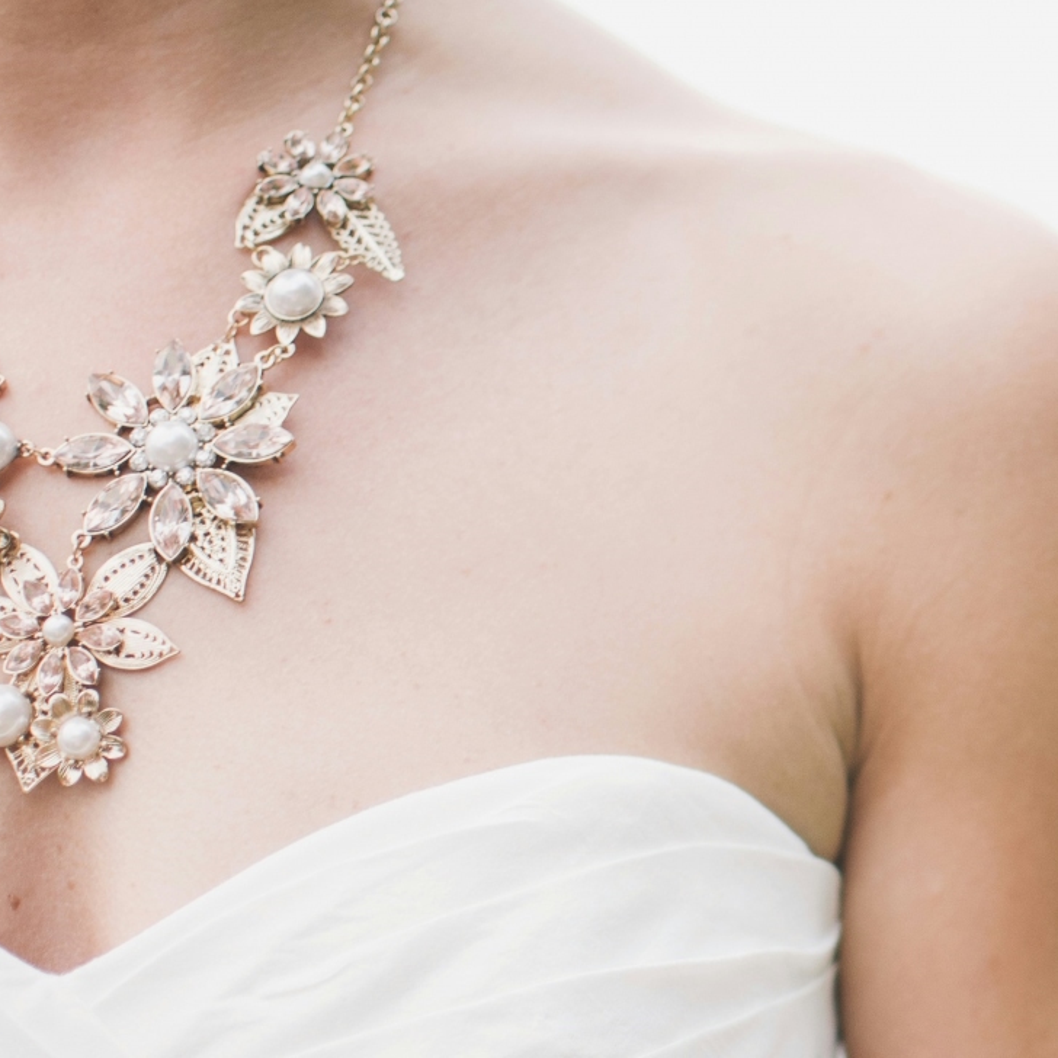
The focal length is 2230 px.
Operator: What depth would a depth sensor at the camera report for the gold floral charm seen at column 185, row 458? Answer in a sentence.
Robot: The distance from the camera to the gold floral charm seen at column 185, row 458 is 41.8 centimeters.
Operator: Need depth of point column 917, row 342 from the camera. Answer in a sentence.
Robot: Seen from the camera, point column 917, row 342 lies at a depth of 41.9 centimeters.
Operator: How far away from the viewer does point column 337, row 574 sit? Answer in a sentence.
Robot: The range from the camera to point column 337, row 574 is 41.0 centimeters.
Operator: Distance between point column 311, row 69 and the gold floral charm seen at column 185, row 458 please
Answer in a sentence.
Robot: The distance from point column 311, row 69 to the gold floral charm seen at column 185, row 458 is 9.0 centimeters.
Operator: How far away from the viewer does point column 311, row 69 sit? Answer in a sentence.
Robot: Point column 311, row 69 sits 45.7 centimeters from the camera.
Operator: Point column 1047, row 830 is how far from the camera? Answer in a sentence.
Robot: The distance from the camera to point column 1047, row 830 comes out to 42.0 centimeters.
